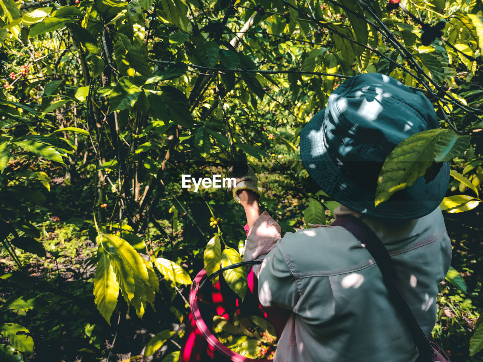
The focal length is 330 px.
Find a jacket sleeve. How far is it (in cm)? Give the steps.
Position in the image: (270, 265)
Endpoints: (257, 218), (283, 307)
Span in pixels = sqrt((283 - 257)^2 + (307 - 218)^2) = 93 px
Physical span: about 19.3 cm
Depth = focal length * physical span / span in pixels = 330 * 19.3 / 93 = 68.5 cm
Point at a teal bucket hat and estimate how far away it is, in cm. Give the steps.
Position in the image: (368, 145)
Endpoints: (345, 81), (400, 217)
Span in pixels = sqrt((400 - 345)^2 + (217 - 81)^2) = 147 px
Physical span: about 26.6 cm
Depth = focal length * physical span / span in pixels = 330 * 26.6 / 147 = 59.7 cm
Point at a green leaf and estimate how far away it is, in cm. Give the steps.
Position in the image: (407, 163)
Endpoints: (374, 203), (439, 128)
Span in pixels = sqrt((439 - 374)^2 + (203 - 128)^2) = 99 px
Physical span: about 12.3 cm
Depth = focal length * physical span / span in pixels = 330 * 12.3 / 99 = 41.0 cm
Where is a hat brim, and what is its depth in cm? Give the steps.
Position in the image: (359, 194)
Endpoints: (300, 151), (433, 210)
Span in pixels = sqrt((433 - 300)^2 + (210 - 151)^2) = 145 px
Physical span: about 28.0 cm
Depth = focal length * physical span / span in pixels = 330 * 28.0 / 145 = 63.7 cm
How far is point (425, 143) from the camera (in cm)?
40.8
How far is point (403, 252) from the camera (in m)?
0.599
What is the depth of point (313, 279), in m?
0.601
